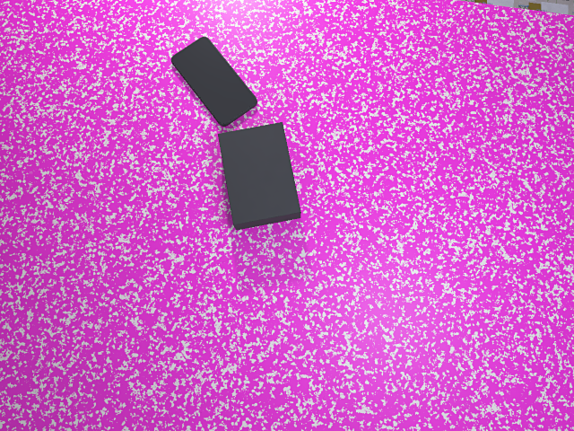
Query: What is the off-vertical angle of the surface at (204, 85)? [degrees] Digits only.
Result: 90
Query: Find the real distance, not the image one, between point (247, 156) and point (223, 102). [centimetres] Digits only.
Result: 11
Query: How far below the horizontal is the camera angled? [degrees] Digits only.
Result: 77
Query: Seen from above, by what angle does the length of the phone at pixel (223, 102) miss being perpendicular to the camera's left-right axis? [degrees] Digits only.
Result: 35
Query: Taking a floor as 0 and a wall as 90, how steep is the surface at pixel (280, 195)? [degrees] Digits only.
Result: 0
